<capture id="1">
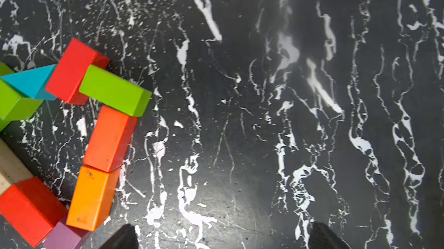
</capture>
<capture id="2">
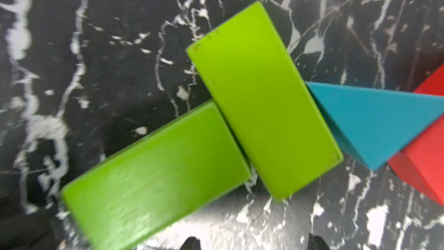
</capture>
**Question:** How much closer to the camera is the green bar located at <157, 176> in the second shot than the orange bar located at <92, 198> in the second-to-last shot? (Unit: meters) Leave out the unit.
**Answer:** 0.124

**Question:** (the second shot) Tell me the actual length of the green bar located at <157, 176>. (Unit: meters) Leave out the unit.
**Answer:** 0.061

